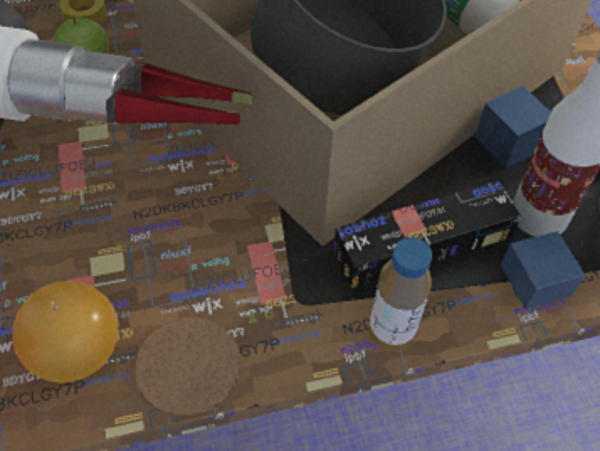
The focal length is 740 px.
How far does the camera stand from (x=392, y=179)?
0.74 metres

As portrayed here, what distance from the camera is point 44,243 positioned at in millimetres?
727

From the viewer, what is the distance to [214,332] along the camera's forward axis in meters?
0.67

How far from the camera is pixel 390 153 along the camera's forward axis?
69.7 cm

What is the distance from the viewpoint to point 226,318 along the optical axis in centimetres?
68.5

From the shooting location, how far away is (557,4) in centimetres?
73.9

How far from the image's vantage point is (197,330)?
673 millimetres

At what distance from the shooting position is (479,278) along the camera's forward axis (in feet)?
2.34
